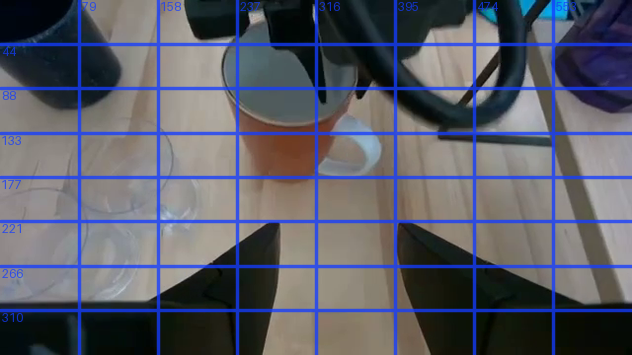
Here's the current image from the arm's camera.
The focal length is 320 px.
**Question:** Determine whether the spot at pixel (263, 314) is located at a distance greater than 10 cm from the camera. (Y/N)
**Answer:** N

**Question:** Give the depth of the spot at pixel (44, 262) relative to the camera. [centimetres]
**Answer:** 26.9 cm

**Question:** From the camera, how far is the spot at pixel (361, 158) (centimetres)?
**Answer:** 33.0 cm

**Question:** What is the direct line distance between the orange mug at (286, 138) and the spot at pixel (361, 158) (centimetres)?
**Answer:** 13.0 cm

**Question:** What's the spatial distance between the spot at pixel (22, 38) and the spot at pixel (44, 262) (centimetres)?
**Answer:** 22.4 cm

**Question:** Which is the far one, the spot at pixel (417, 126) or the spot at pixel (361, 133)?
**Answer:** the spot at pixel (417, 126)

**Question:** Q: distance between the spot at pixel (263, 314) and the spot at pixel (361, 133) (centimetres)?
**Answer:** 16.8 cm

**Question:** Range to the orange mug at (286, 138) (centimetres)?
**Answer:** 22.0 cm

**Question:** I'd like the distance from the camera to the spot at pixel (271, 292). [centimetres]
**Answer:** 9.0 cm

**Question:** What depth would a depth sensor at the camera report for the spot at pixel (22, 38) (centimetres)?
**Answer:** 31.5 cm

